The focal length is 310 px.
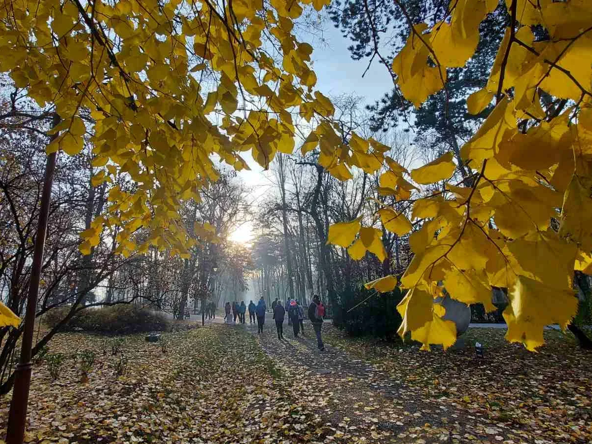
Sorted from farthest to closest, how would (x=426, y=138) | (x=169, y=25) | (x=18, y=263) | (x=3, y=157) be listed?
(x=426, y=138) → (x=3, y=157) → (x=18, y=263) → (x=169, y=25)

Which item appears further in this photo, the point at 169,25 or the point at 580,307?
the point at 580,307

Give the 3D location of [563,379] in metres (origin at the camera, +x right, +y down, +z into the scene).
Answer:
(4.39, 2.61, 5.41)

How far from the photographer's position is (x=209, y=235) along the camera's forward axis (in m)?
2.73

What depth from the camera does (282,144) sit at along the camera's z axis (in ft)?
4.67

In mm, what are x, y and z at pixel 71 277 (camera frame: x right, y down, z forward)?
(-4105, 1020, 5315)

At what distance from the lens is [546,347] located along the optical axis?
7.41m

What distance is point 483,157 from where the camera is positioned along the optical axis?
2.21 feet

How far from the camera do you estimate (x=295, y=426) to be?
13.2 ft

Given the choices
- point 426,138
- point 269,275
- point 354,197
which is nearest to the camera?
point 426,138

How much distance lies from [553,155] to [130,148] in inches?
91.8

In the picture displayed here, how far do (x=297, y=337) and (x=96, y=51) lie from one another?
1204 centimetres

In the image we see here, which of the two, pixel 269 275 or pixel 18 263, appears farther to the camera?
pixel 269 275

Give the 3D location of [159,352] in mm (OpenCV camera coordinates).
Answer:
(-4120, 3921, 8919)

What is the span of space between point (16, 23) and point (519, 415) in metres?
6.42

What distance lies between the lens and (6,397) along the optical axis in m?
3.88

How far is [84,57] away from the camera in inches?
45.1

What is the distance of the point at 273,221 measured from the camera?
19208mm

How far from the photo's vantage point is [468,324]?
7.91 metres

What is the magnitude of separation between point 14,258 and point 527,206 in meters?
5.21

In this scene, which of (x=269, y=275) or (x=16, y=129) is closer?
(x=16, y=129)

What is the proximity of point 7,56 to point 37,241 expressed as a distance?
4.75 feet

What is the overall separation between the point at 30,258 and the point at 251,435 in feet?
13.5
